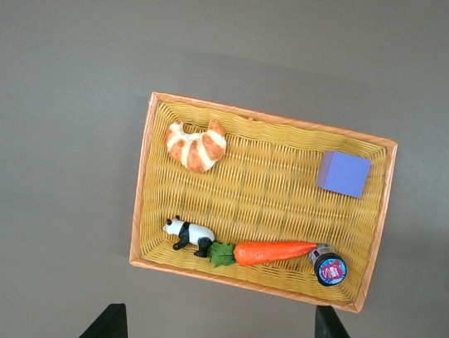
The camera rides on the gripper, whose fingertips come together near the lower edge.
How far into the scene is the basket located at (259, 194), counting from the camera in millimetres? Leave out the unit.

571

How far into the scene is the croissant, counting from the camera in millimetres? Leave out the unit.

521

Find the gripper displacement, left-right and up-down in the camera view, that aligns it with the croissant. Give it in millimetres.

left: 61, up: 116

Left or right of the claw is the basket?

right

